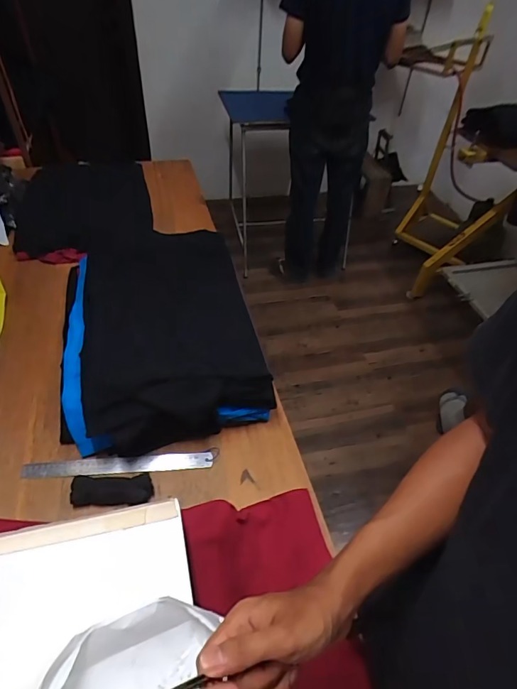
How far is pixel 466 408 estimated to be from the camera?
1731 millimetres

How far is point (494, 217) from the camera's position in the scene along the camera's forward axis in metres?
2.206

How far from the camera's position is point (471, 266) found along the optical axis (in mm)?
2410

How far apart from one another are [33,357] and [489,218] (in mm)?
2233

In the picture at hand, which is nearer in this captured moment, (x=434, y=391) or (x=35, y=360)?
(x=35, y=360)

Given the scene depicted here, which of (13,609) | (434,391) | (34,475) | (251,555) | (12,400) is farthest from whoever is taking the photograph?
(434,391)

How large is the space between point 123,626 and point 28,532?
18.3cm

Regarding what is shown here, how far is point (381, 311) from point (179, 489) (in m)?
1.806

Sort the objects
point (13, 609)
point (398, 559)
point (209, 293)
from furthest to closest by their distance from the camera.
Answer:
point (209, 293)
point (13, 609)
point (398, 559)

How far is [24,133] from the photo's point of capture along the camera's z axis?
139.1 cm

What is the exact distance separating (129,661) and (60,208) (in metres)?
1.365

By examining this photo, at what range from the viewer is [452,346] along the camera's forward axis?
2067 millimetres

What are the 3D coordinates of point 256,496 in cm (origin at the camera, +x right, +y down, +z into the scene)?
(-0.3, 26.3, 73.6)

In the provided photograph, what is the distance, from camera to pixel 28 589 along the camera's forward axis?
0.470m

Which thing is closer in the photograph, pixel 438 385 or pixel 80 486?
pixel 80 486

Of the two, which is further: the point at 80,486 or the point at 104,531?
the point at 80,486

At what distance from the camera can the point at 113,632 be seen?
41.2cm

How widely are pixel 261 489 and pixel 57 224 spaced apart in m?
0.988

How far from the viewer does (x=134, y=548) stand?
20.10 inches

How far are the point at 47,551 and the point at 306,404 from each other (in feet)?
4.542

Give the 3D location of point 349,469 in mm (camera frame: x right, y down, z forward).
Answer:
(349, 483, 1635)

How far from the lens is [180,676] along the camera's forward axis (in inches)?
16.73

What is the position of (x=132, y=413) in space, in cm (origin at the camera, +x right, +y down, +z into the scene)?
(-21.2, 11.6, 71.3)
